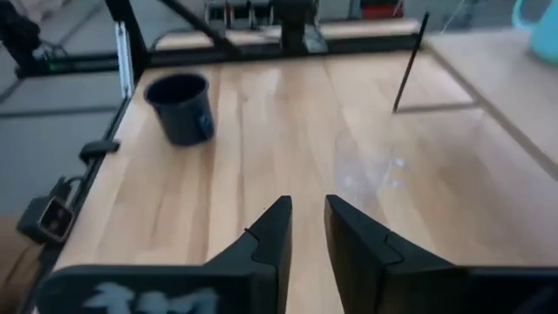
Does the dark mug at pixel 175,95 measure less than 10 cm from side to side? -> Yes.
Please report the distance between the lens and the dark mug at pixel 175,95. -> Around 48.1 cm.
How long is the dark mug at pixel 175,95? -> Around 12.0 cm.
